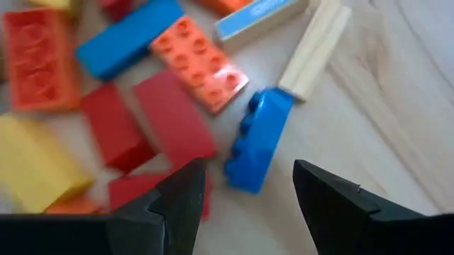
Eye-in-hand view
The way the blue block seen at [112, 52] must go, vertically in the frame, to land at the red block seen at [123, 146] is down.
Direction to move the gripper sideways, toward the yellow block seen at [43, 176]: left.
Vertical direction of the blue block seen at [112, 52] from the yellow block seen at [43, 176] in the frame: up
The side of the image the red block seen at [123, 146] must move toward to reach the orange brick seen at [213, 78] is the right.
To reach the orange brick seen at [213, 78], the blue block seen at [112, 52] would have to move horizontally in the image, toward the right.
The way the orange brick seen at [213, 78] must go, vertically in the frame, to land at the yellow block seen at [43, 176] is down.
